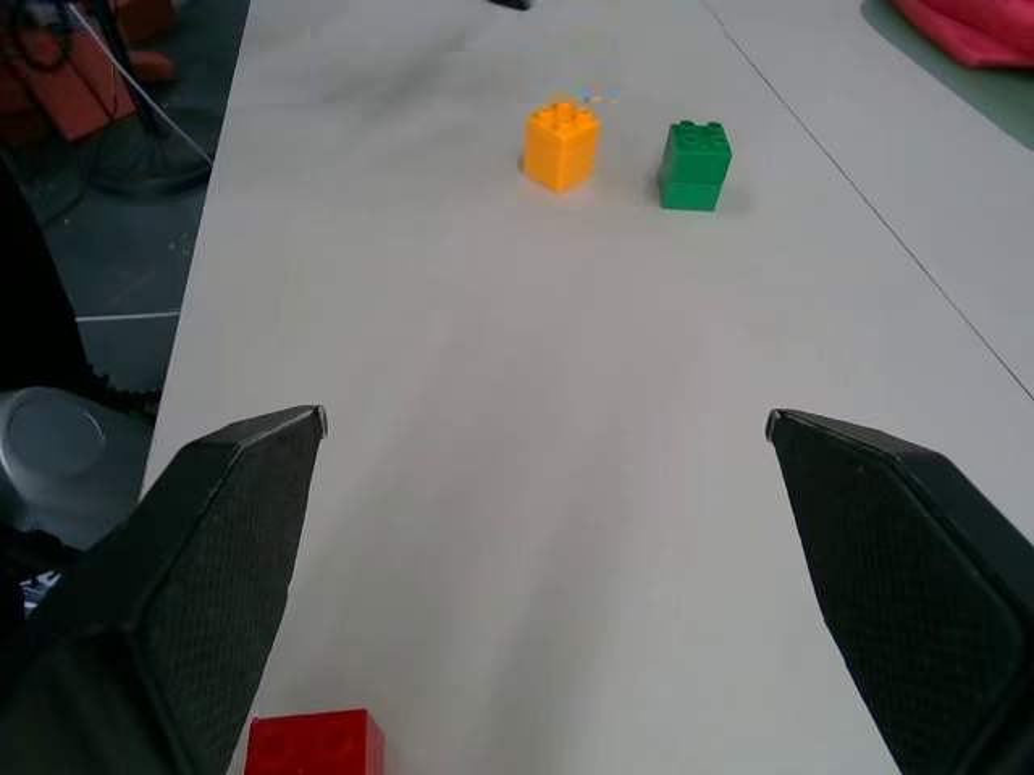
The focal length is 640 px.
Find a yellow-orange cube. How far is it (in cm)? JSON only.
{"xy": [561, 129], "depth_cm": 35.3}
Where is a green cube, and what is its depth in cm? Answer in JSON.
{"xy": [676, 194], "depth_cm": 36.3}
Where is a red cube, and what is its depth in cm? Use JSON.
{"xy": [317, 743], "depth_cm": 16.3}
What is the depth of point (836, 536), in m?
0.08
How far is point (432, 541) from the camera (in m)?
0.23
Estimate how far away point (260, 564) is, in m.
0.08
